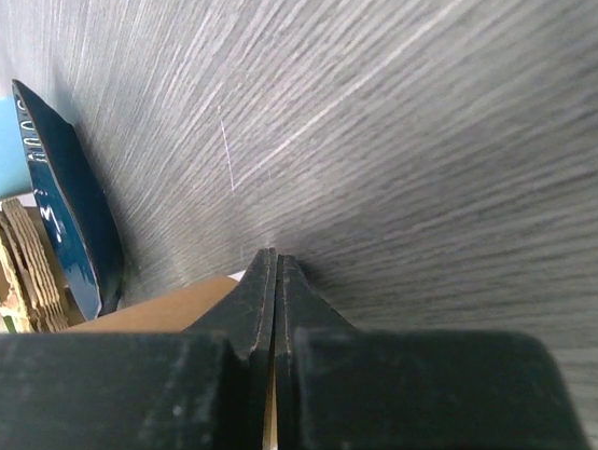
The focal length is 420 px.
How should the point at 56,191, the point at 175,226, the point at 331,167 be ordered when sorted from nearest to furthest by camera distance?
1. the point at 331,167
2. the point at 175,226
3. the point at 56,191

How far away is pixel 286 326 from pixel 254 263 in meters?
0.05

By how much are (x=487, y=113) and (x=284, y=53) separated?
60 millimetres

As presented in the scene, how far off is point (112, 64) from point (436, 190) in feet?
0.63

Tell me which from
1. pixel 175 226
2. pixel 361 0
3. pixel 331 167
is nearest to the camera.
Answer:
pixel 361 0

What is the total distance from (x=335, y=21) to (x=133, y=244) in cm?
24.2

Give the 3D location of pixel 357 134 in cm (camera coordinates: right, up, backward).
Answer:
(1.5, 2.3, -10.8)

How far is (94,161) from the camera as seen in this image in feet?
0.99

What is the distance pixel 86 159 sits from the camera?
1.029ft

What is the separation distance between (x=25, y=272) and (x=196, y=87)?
1.092ft

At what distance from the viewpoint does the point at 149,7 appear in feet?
0.55

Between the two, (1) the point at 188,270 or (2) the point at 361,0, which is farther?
(1) the point at 188,270

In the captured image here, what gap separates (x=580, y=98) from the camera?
0.231 ft

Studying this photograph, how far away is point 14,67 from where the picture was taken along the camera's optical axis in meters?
0.42

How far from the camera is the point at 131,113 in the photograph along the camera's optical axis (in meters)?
0.22

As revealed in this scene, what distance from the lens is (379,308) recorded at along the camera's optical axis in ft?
0.41

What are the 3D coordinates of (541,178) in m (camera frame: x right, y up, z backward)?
(0.045, 0.009, -0.079)

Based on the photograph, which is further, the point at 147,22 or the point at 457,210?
the point at 147,22

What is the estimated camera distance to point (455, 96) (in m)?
0.09

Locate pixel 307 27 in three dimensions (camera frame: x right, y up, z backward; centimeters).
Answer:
(0.2, 5.1, -10.8)

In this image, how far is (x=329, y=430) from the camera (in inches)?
1.20

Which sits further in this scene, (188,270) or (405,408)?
(188,270)

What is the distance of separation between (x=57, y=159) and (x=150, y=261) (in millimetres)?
97
